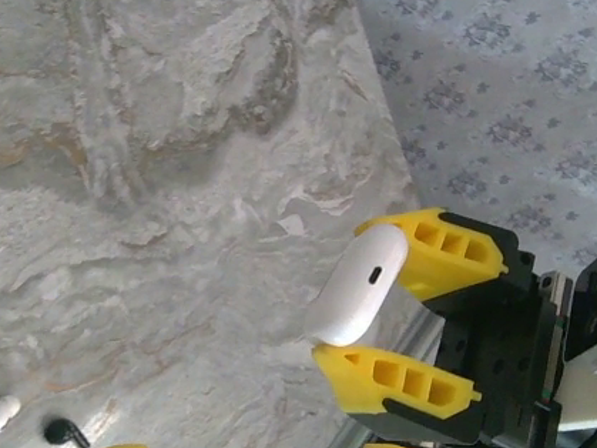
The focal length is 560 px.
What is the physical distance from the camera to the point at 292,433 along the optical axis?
0.488 meters

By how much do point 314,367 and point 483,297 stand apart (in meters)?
0.275

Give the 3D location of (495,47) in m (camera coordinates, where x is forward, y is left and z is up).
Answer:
(0.651, -0.215, 0.193)

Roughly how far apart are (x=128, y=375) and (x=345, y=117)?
13.82 inches

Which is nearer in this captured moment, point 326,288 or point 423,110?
point 326,288

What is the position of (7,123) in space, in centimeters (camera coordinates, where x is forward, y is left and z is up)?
(31.5, 16.9, 5.9)

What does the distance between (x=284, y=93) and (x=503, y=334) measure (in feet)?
1.050

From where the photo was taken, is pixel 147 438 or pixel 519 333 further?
pixel 147 438

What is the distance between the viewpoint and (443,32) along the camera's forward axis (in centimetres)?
67.0

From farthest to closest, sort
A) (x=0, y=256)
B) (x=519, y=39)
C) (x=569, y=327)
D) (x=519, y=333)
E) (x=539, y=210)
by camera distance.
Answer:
(x=539, y=210)
(x=519, y=39)
(x=0, y=256)
(x=519, y=333)
(x=569, y=327)

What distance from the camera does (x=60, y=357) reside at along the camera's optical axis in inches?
12.82

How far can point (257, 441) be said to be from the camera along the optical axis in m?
0.453

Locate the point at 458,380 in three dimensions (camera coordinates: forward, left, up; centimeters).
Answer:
(23.4, -6.6, -6.5)

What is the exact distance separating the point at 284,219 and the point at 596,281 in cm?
30.9

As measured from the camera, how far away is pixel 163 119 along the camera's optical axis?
40.5 cm

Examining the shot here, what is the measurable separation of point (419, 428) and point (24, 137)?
26.8cm

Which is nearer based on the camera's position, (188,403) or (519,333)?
(519,333)

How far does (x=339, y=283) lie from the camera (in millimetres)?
234

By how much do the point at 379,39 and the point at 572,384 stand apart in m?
0.554

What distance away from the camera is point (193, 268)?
16.35 inches

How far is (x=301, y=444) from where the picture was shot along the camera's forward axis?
1.633 ft

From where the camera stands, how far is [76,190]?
0.345m

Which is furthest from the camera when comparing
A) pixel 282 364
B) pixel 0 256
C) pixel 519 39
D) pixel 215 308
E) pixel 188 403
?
pixel 519 39
